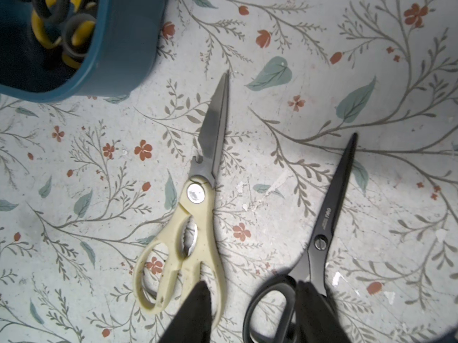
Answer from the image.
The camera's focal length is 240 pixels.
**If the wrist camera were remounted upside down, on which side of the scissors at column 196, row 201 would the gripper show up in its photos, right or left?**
Left.

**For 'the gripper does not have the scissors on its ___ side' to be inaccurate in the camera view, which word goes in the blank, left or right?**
Left.

